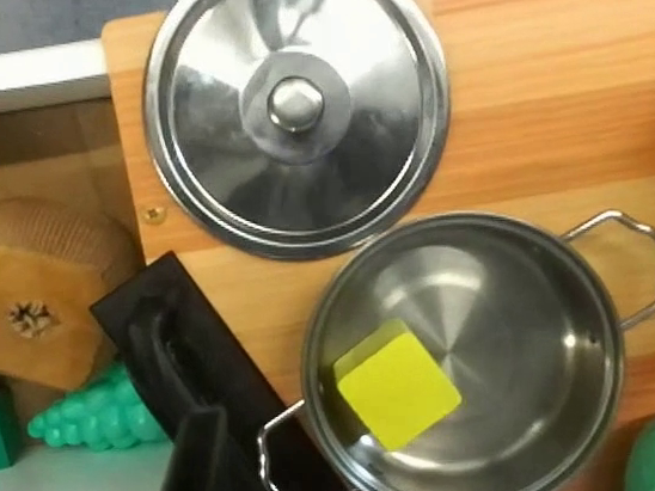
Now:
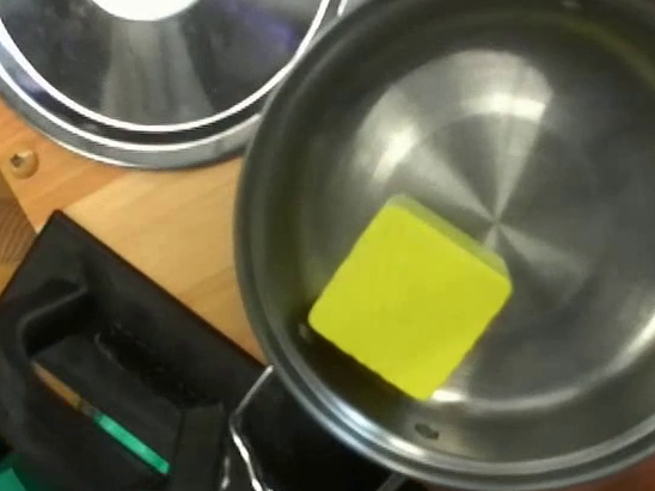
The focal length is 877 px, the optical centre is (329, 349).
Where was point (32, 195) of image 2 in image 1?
[154, 237]
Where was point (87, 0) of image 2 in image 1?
[243, 133]
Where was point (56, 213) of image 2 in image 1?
[169, 253]
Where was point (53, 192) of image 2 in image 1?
[170, 240]
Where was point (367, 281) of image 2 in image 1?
[373, 370]
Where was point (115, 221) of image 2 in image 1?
[207, 273]
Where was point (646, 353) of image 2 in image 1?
[510, 456]
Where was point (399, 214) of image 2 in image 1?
[406, 336]
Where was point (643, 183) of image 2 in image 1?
[538, 356]
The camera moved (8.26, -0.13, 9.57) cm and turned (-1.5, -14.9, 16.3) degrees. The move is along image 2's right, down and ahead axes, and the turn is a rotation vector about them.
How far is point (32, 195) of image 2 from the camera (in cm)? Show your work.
Match in image 1: (154, 237)
Lens distortion: small
Without the rotation = (154, 237) rotated by (1.5, 14.9, -16.3) degrees = (354, 237)
Parallax in x = 354 − 32 = 322 px
Pixels from centre = 354 − 329 = 25 px
Depth = (focal length × move right − pixels from centre × move ahead) / parallax = (877 × 8.26 − 25 × 9.57) / 322 = (7244.02 − 239.25) / 322 = 7004.77 / 322 = 21.8 cm
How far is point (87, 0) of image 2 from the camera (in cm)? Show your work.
Match in image 1: (243, 133)
Lens distortion: small
Without the rotation = (243, 133) rotated by (1.5, 14.9, -16.3) degrees = (408, 109)
Parallax in x = 408 − 87 = 321 px
Pixels from centre = 408 − 329 = 79 px
Depth = (focal length × move right − pixels from centre × move ahead) / parallax = (877 × 8.26 − 79 × 9.57) / 321 = (7244.02 − 756.03) / 321 = 6487.99 / 321 = 20.2 cm
